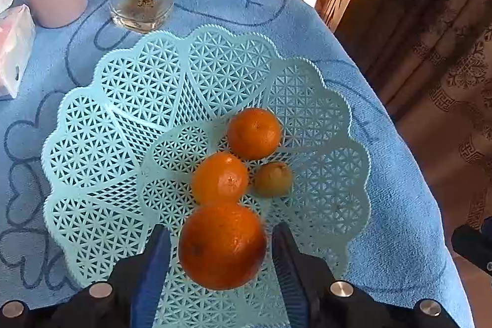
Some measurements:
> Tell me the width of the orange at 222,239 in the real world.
around 3.3 centimetres
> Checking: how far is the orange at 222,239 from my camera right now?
around 10.4 centimetres
